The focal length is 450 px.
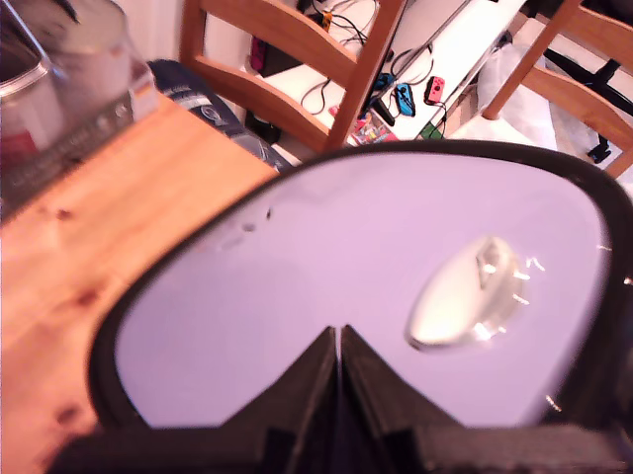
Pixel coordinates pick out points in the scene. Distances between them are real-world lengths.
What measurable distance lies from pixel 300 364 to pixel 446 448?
55mm

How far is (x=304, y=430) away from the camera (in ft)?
0.260

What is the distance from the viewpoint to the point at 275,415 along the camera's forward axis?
0.272 feet

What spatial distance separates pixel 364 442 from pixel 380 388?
0.039 feet

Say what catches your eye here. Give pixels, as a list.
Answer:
- lid (346,248)

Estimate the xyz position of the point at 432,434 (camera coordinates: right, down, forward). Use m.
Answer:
(0.014, 0.025, 0.056)

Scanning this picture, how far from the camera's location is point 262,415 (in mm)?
83

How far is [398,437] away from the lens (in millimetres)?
65

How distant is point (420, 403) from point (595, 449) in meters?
0.037

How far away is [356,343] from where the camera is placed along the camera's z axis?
0.117 meters

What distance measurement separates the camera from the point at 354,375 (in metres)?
0.100

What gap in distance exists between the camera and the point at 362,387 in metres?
0.093

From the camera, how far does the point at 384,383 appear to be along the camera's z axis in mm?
94

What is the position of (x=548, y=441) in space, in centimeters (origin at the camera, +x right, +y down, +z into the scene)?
(2.7, 2.5, 5.4)
